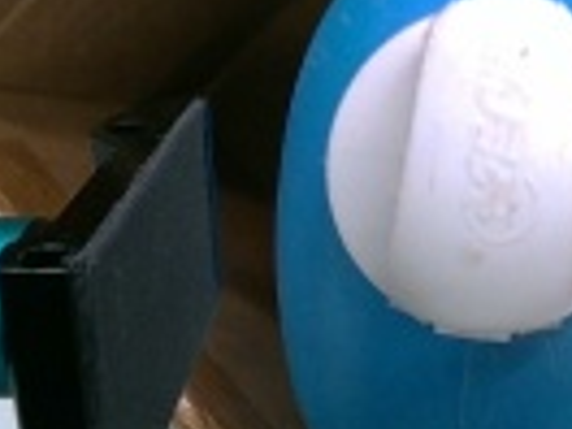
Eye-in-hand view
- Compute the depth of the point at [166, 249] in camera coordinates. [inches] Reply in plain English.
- The camera sees the point at [166, 249] at a depth of 3.7 inches.
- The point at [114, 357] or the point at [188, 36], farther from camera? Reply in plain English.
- Looking at the point at [114, 357] and the point at [188, 36], the one further back is the point at [188, 36].
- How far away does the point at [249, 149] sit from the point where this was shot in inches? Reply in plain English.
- The range from the camera to the point at [249, 149] is 10.8 inches.
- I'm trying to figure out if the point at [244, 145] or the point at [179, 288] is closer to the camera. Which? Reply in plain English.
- Out of the point at [244, 145] and the point at [179, 288], closest to the camera is the point at [179, 288].
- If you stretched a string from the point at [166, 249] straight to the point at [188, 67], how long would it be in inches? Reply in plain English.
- The distance separating the point at [166, 249] and the point at [188, 67] is roughly 6.1 inches.
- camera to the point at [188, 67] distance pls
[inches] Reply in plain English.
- From the lens, the point at [188, 67] is about 9.5 inches away.
